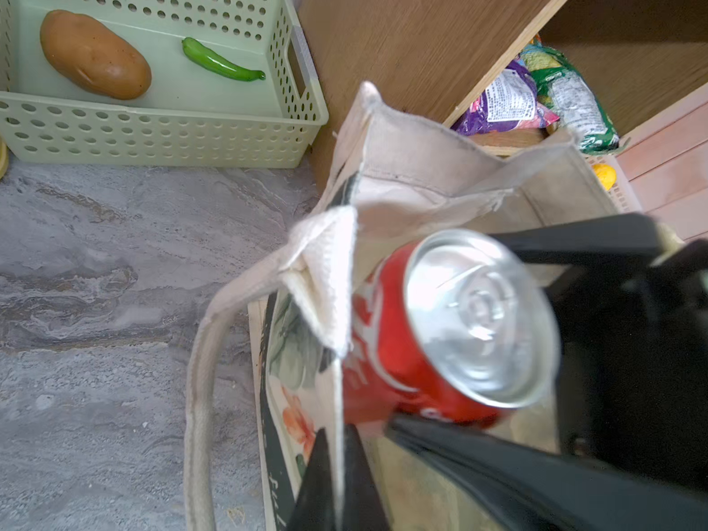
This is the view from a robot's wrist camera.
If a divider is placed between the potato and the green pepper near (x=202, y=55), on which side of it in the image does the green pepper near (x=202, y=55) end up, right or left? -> right
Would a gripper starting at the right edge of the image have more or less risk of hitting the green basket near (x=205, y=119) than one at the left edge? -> less
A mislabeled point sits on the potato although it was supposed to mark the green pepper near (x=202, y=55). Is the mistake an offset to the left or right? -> left
